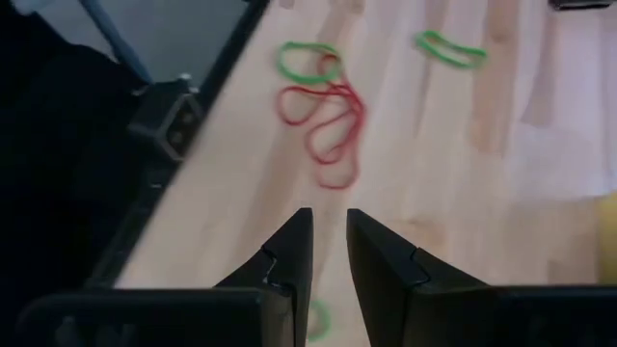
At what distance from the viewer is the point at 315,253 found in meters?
0.25

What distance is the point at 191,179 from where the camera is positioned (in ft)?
0.85

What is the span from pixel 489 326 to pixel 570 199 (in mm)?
327

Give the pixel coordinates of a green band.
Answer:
(320,314)

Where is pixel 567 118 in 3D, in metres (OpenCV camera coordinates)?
(0.266, -0.054, 0.318)

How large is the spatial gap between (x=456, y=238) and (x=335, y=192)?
10.9cm

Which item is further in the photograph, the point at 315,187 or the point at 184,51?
the point at 184,51

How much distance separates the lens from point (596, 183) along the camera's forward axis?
0.29m

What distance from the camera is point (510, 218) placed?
27.3cm

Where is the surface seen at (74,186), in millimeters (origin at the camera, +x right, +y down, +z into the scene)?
(-186, 12, 249)

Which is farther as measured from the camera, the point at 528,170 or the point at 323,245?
the point at 528,170

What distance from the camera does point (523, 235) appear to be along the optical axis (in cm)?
26.8

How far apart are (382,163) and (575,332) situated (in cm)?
24.8

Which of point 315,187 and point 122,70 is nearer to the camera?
point 315,187

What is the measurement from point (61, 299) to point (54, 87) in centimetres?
32.9

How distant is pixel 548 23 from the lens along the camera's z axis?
365 mm

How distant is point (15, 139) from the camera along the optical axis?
0.26 m

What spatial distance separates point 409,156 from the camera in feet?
0.94
